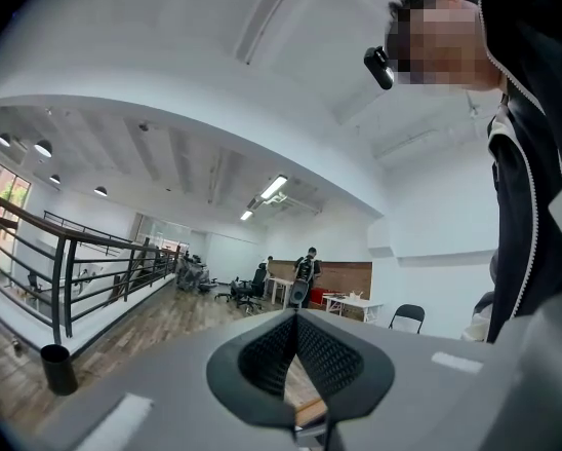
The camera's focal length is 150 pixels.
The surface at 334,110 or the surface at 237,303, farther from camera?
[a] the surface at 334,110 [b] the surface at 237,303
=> b
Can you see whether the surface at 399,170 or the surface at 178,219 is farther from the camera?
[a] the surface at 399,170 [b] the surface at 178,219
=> b
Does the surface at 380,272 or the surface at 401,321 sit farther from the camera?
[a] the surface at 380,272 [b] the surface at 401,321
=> a
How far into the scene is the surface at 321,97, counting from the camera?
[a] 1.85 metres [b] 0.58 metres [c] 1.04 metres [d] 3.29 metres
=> a
